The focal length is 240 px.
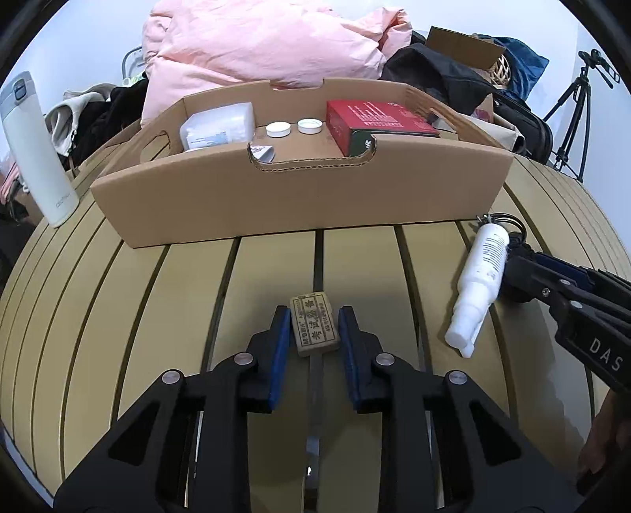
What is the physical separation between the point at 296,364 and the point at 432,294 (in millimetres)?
92

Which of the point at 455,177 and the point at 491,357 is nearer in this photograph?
the point at 491,357

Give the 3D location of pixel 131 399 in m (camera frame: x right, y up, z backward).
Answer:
(-0.106, -0.086, -0.090)

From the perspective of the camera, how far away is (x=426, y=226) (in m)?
0.176

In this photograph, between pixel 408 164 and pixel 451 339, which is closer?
pixel 451 339

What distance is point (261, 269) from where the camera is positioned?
0.497 ft

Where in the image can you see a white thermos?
[36,154]

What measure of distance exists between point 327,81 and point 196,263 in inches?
10.42

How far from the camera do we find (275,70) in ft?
0.836

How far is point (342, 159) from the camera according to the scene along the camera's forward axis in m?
0.132

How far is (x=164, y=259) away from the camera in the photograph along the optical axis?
0.158 m

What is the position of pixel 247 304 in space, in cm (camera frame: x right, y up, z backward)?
(-3.8, -3.1, -13.6)

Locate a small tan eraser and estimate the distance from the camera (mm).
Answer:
(314, 328), 115 mm

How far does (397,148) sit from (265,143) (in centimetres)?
18.0

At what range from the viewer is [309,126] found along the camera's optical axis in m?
0.265

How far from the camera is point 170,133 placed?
223mm

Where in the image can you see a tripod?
(577, 114)

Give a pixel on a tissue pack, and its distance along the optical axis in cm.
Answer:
(219, 126), 23.1 cm

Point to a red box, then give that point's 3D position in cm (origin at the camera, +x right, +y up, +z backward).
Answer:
(379, 120), at (6.7, 13.3, -21.7)

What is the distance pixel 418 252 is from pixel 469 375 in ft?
0.296

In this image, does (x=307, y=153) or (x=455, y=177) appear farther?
(x=307, y=153)

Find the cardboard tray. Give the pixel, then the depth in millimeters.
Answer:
[300,193], 144 millimeters

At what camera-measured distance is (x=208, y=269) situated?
151 millimetres
